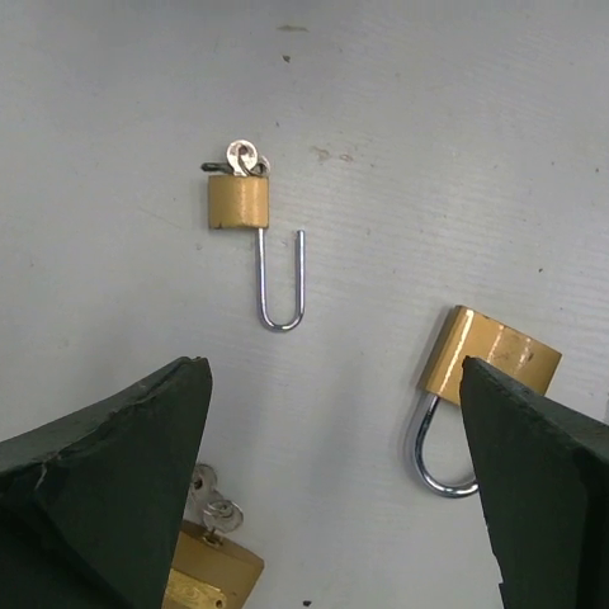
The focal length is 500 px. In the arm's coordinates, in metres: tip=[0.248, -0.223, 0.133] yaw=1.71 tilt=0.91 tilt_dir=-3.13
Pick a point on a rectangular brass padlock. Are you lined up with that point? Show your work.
Rectangular brass padlock: at (239, 197)
Going straight down, the gripper lands at: (298, 348)
Error right in the picture ~ -0.032 m
Error up in the picture ~ 0.075 m
Picture right, in the arm's axes = (cos(yaw), sin(yaw)) = (cos(1.71), sin(1.71)) = (-0.139, 0.990)
Picture up, in the arm's axes = (-sin(yaw), cos(yaw)) = (-0.990, -0.139)
Move = error right * picture right + error up * picture up = -0.032 * (-0.139, 0.990) + 0.075 * (-0.990, -0.139) = (-0.070, -0.042) m
New position = tip + move = (0.248, -0.223) + (-0.070, -0.042) = (0.178, -0.265) m
Length of the move = sqrt((-0.070)**2 + (-0.042)**2) = 0.082 m
Lined up (within 0.02 m)? 0.082 >= 0.02, so no
